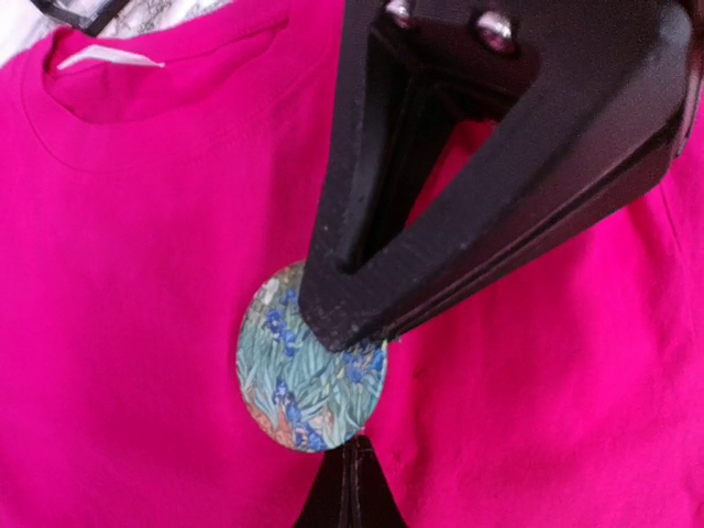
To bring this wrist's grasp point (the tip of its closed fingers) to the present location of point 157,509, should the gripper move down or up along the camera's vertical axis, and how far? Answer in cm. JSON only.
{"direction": "down", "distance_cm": 3.3}

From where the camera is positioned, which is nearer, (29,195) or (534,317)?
(534,317)

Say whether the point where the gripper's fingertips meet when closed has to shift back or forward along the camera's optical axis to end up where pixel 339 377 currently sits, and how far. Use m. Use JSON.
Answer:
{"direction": "back", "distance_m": 0.022}

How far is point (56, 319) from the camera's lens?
111mm

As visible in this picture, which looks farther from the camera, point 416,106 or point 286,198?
point 286,198

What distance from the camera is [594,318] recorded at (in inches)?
3.84

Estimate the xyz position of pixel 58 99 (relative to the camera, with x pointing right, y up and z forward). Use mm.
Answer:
(-134, 74, 127)

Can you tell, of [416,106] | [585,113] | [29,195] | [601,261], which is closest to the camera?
[585,113]

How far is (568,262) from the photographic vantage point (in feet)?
0.331

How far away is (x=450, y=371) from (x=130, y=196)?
0.119 metres

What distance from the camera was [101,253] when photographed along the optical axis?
0.113m

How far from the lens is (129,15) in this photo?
139mm

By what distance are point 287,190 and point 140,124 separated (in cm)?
6.8

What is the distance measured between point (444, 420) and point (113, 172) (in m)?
0.140

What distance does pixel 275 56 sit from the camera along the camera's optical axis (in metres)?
0.120

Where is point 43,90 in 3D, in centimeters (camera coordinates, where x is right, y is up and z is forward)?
(-15.0, 8.3, 12.9)

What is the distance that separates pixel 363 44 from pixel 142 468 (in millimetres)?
137

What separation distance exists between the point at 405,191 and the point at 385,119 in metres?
0.017

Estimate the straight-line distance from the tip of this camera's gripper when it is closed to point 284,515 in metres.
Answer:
0.033

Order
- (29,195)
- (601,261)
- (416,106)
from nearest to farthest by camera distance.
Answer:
(416,106), (601,261), (29,195)

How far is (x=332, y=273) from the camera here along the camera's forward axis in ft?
0.225

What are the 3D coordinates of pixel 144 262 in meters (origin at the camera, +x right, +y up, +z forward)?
(-0.067, -0.001, 0.111)

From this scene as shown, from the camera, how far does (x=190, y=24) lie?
0.418 feet

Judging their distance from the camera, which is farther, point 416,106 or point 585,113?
point 416,106

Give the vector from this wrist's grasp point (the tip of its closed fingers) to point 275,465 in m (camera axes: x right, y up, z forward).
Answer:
(-0.022, -0.009, 0.006)

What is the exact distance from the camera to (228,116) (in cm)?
11.7

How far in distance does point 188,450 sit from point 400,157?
0.343 feet
